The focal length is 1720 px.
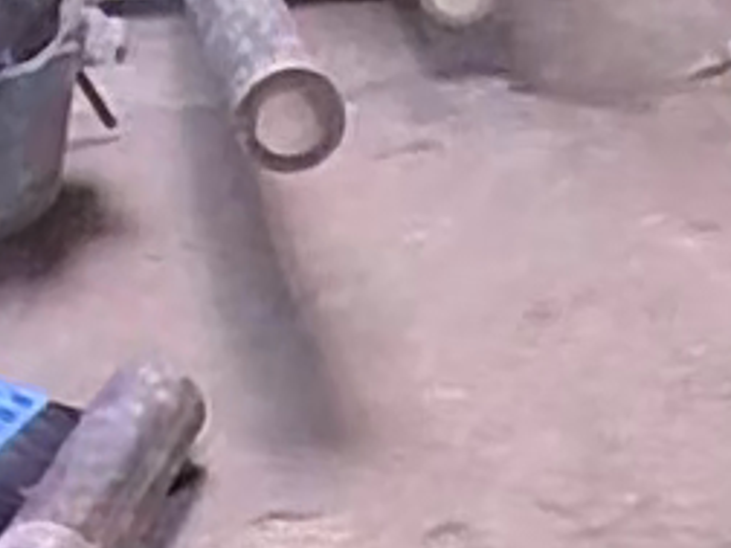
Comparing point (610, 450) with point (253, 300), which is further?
point (253, 300)

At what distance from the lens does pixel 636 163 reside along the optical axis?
1.453 m

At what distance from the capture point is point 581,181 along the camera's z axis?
143.5cm

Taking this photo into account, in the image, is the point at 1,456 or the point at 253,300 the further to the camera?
the point at 253,300

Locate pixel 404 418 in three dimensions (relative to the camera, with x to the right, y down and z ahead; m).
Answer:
(0.025, 0.093, 1.110)

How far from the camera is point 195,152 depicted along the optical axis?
59.14 inches

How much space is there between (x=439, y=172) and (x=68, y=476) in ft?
1.862

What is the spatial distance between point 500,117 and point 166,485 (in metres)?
0.667

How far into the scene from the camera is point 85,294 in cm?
124.6

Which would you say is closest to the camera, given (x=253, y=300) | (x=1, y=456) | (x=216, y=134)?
(x=1, y=456)

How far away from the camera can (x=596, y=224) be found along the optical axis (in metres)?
1.328

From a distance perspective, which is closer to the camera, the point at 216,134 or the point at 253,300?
the point at 253,300

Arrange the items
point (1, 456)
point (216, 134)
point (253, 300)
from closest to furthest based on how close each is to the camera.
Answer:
point (1, 456)
point (253, 300)
point (216, 134)

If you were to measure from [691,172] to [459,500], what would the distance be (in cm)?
46.1

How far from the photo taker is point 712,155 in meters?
1.409

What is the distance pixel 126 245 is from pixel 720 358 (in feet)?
1.456

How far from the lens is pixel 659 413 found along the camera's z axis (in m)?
1.122

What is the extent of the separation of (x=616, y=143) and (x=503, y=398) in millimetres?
459

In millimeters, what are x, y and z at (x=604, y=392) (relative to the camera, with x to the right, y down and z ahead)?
(151, 75, 1087)

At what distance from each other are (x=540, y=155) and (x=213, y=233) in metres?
0.330

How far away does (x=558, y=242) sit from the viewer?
1305 mm

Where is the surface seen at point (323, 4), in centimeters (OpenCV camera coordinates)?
(-4.2, -27.2, 172.2)

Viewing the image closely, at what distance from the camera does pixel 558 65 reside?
67.56 inches
